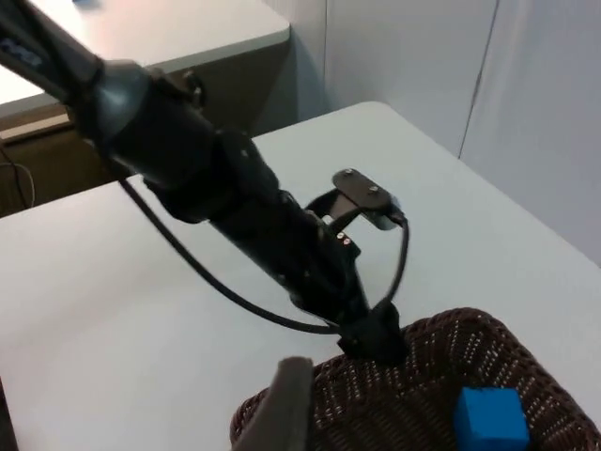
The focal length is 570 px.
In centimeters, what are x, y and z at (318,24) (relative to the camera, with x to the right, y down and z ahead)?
(3.8, -42.8, 113.5)

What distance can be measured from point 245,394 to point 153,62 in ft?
2.52

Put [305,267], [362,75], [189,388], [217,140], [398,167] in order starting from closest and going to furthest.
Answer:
1. [217,140]
2. [305,267]
3. [189,388]
4. [398,167]
5. [362,75]

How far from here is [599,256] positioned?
0.75 metres

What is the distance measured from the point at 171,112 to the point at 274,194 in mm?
99

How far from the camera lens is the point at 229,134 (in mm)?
389

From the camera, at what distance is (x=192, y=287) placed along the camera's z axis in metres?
0.71

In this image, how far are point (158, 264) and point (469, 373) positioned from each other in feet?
1.31

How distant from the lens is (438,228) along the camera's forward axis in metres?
0.80

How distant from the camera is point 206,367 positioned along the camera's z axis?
632mm

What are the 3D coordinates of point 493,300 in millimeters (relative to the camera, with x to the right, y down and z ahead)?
(240, 72, 712)

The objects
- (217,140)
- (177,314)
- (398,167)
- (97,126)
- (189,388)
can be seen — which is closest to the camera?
(97,126)

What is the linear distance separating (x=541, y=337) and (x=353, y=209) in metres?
0.34

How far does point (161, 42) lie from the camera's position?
118.9 cm

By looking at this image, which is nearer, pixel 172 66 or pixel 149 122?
pixel 149 122

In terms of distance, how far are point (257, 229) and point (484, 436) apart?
0.920 feet

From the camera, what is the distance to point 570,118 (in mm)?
712

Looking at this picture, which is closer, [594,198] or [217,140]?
[217,140]

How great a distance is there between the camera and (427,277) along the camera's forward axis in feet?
2.41

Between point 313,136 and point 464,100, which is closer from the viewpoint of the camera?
point 464,100

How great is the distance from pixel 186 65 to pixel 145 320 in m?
0.67

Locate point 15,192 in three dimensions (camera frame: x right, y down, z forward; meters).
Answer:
(-0.998, -0.174, 2.032)

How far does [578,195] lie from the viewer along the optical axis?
744 millimetres
